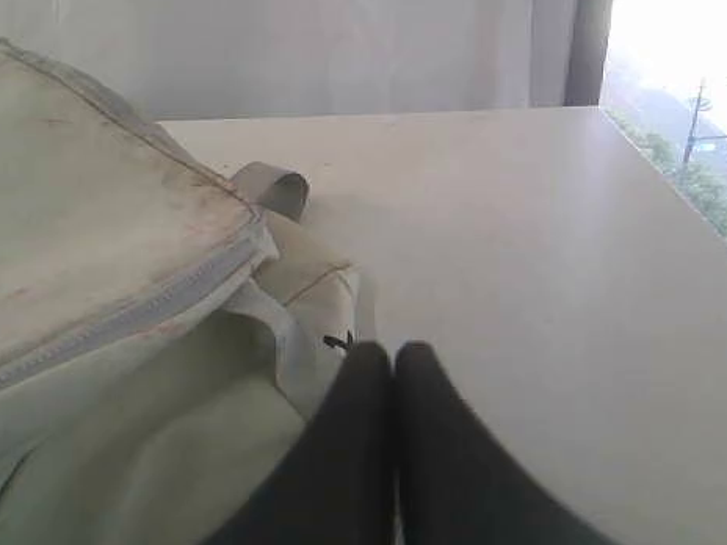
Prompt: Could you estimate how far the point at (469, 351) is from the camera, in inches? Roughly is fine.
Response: ~17 in.

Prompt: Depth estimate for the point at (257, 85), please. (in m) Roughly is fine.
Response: ~0.77 m.

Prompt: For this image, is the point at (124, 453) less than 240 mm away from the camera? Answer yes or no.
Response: No.

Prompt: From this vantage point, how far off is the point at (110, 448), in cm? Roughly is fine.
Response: ~36 cm.

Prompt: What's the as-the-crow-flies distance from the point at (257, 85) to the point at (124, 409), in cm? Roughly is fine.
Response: ~47 cm.

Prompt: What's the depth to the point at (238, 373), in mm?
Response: ~401 mm.

